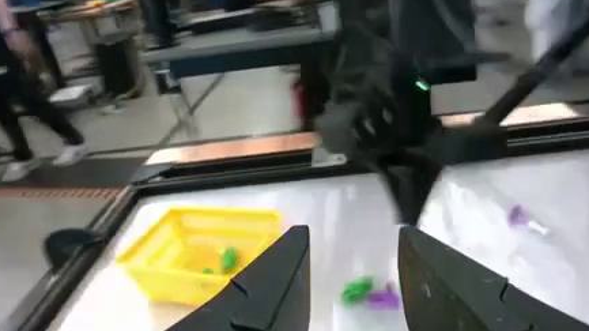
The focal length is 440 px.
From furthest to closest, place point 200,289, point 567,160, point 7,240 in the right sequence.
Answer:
point 7,240
point 567,160
point 200,289

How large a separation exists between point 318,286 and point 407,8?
0.285m

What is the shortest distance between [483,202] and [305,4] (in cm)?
67.3

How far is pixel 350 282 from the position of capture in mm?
456

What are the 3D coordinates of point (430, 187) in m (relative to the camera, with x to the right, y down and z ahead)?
(0.126, 0.020, 0.402)

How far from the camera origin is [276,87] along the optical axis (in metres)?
3.769

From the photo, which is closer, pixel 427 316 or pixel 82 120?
pixel 427 316

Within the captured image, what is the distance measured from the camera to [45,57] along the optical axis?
13.918 feet

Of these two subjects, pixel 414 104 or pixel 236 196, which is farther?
pixel 236 196

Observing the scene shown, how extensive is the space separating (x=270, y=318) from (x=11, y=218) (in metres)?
3.032

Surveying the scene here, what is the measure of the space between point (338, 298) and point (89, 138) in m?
3.583

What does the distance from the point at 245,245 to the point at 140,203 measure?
24.0cm

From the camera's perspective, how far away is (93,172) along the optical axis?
2.979 m

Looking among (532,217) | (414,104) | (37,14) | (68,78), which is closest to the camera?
(414,104)

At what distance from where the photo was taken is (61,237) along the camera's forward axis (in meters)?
0.580

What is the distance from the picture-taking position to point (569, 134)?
629mm

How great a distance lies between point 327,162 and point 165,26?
579 mm

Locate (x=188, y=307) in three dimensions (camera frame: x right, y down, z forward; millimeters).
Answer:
(-110, 148, 464)

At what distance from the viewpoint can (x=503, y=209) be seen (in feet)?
1.698

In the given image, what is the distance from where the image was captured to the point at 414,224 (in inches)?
15.98

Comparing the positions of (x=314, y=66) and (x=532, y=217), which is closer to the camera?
(x=532, y=217)

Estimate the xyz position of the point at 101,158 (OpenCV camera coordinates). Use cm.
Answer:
(-135.8, -4.8, 317.1)

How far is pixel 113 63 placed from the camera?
164.74 inches
